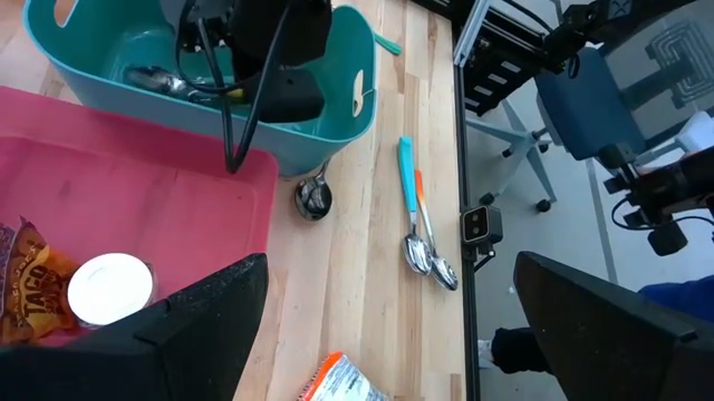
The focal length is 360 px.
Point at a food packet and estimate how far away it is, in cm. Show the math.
Position in the image: (36, 269)
Edge pixels: (39, 234), (39, 338)
Span in the image = 338 - 234 = 104 px
Physical span ≈ 6.5 cm
Distance = focal length * physical span / span in the image = 360 * 6.5 / 104 = 22.5 cm
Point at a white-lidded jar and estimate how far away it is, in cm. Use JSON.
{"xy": [109, 291], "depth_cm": 21.8}
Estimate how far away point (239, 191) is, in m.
0.389
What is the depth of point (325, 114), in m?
0.462
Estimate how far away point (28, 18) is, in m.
0.238
